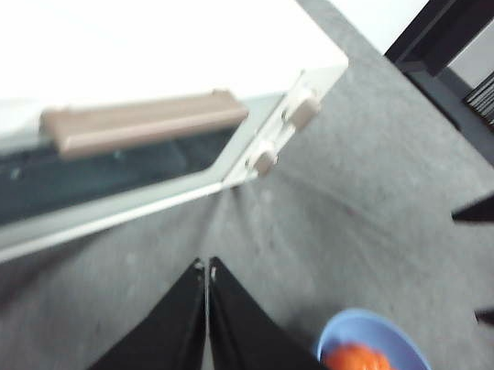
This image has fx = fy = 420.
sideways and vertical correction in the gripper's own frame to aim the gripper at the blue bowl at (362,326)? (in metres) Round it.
Right by 0.15 m; down by 0.22 m
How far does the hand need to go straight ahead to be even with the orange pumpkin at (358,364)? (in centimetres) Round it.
18 cm
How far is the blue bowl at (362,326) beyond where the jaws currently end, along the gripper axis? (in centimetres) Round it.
23 cm
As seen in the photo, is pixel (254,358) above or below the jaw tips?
Below
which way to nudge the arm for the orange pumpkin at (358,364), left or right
Right
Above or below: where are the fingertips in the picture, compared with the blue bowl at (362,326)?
Above
